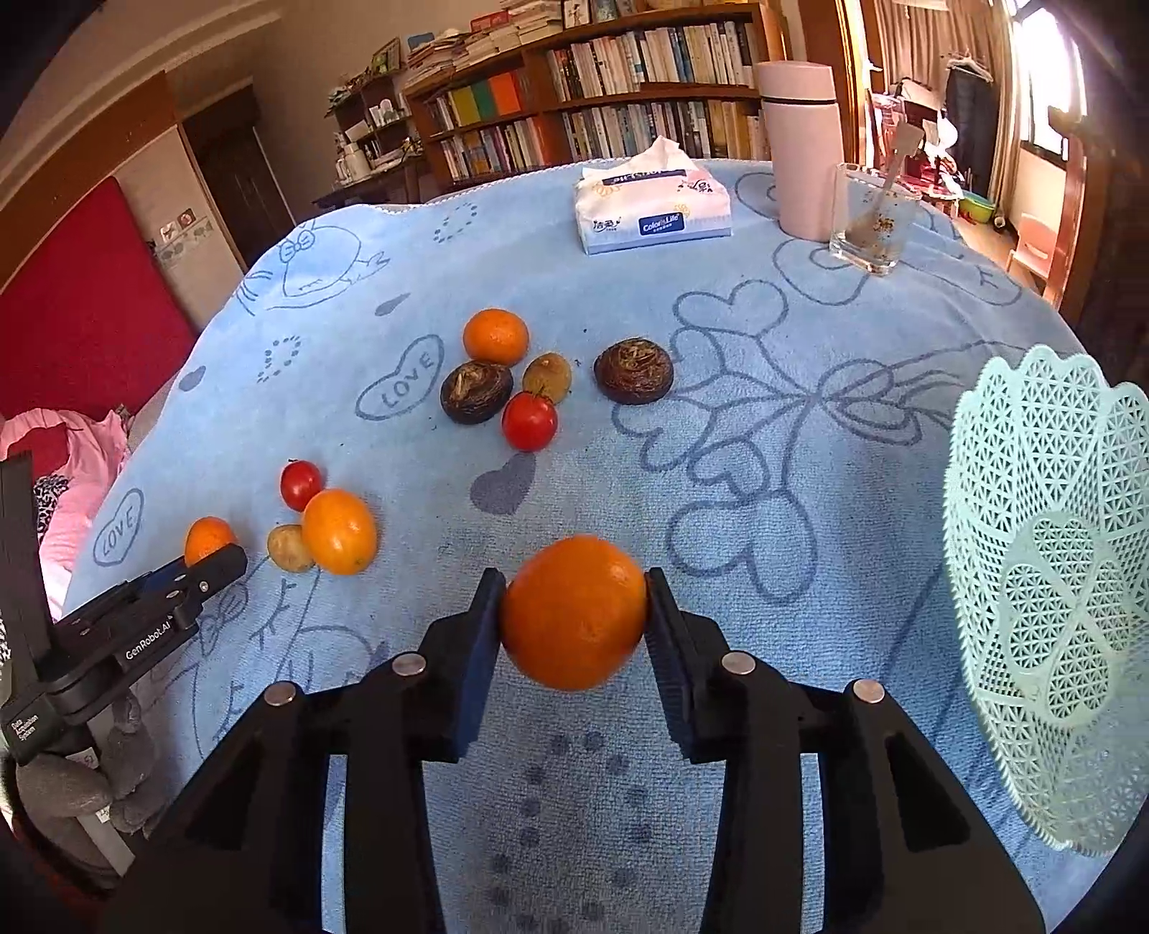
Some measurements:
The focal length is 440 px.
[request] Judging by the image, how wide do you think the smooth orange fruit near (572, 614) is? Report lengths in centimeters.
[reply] Probably around 3.5 centimeters.
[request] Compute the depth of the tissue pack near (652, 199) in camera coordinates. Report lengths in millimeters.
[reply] The depth is 296 millimeters.
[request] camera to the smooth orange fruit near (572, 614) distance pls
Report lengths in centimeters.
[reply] 10.2 centimeters from the camera.
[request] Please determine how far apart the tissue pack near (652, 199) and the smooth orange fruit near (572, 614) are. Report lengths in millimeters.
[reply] Close to 321 millimeters.
